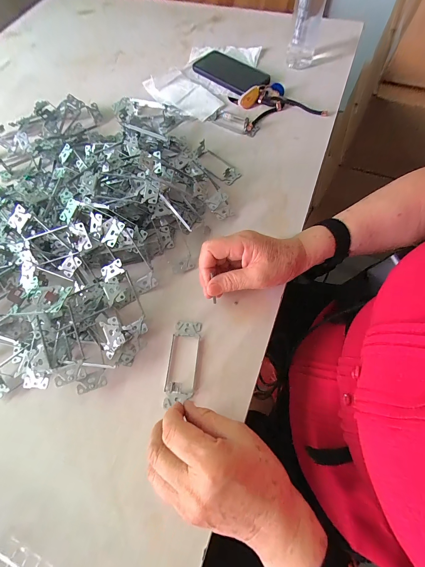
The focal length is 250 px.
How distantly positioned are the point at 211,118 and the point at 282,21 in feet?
1.247

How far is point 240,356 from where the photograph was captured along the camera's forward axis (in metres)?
0.324

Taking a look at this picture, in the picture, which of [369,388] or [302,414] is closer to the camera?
[369,388]

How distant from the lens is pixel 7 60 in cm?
58.6

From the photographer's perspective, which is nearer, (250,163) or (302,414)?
(302,414)

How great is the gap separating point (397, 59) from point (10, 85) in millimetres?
896

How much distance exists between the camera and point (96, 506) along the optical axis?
10.60 inches

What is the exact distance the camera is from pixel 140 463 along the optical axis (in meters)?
0.284

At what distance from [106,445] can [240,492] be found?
0.575ft

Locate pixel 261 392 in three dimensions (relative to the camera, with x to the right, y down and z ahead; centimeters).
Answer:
(8.9, 19.8, 45.8)

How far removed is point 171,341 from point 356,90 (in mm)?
1045

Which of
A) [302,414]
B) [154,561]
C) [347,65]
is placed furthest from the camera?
[347,65]

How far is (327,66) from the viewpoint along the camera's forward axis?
0.524 meters

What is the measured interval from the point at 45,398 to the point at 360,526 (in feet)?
1.318

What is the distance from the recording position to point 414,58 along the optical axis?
61.1 centimetres

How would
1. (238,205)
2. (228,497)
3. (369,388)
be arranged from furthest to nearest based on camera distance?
(238,205) > (369,388) > (228,497)

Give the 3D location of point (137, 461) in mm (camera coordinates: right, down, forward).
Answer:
(-85, 200, 285)

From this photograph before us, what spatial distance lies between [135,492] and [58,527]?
0.082 meters

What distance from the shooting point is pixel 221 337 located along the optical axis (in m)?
0.334

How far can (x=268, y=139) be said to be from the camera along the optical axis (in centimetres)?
46.3

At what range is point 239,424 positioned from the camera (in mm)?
245

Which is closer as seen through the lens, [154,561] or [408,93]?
[154,561]

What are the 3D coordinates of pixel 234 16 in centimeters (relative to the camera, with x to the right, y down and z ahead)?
(5.2, -62.9, 59.5)
